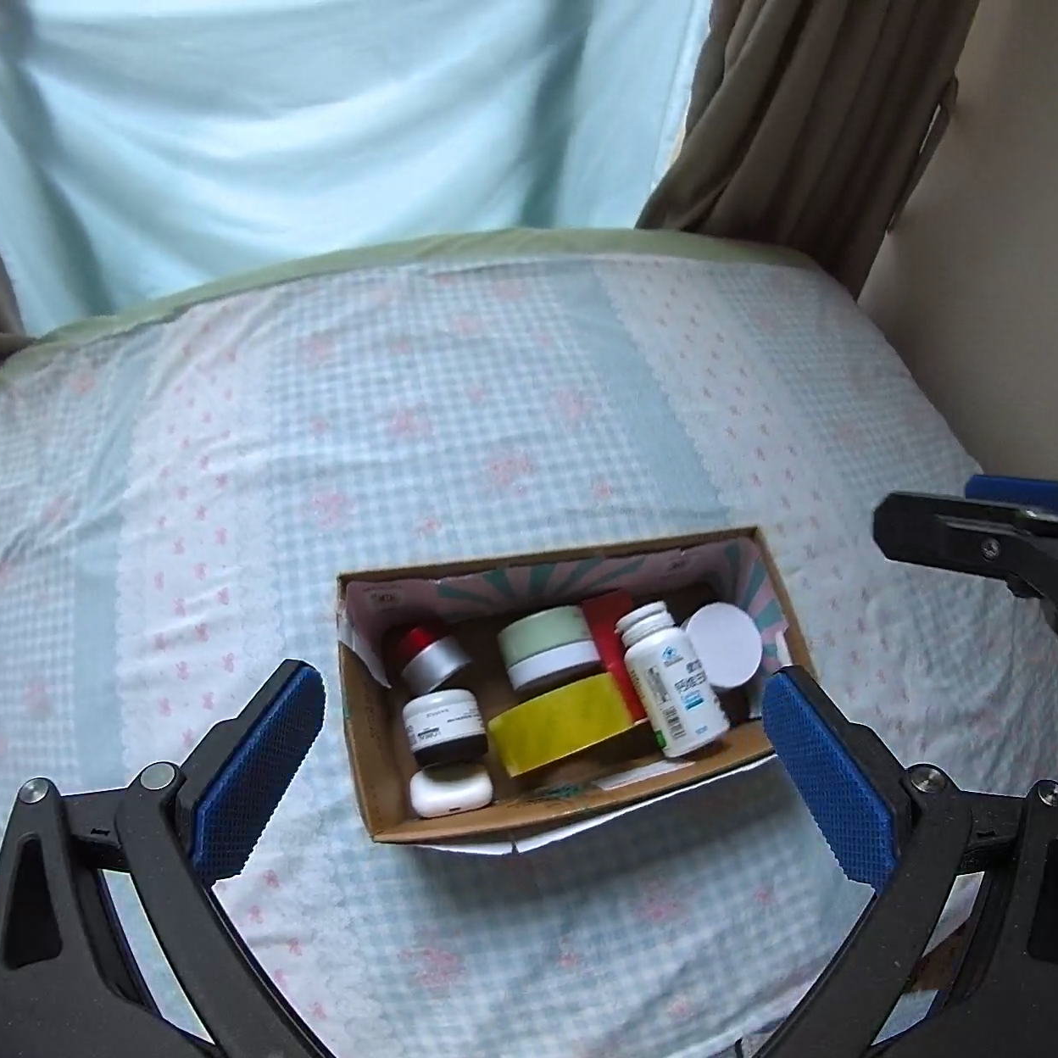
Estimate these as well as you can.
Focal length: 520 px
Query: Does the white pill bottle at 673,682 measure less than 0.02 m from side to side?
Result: no
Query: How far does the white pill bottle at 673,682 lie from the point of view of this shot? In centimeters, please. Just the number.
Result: 33
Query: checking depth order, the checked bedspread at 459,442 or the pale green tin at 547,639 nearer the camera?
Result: pale green tin
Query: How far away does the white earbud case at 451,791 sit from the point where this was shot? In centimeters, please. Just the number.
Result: 32
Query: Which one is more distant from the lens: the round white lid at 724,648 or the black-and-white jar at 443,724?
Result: round white lid
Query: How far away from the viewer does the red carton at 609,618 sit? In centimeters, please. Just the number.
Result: 40
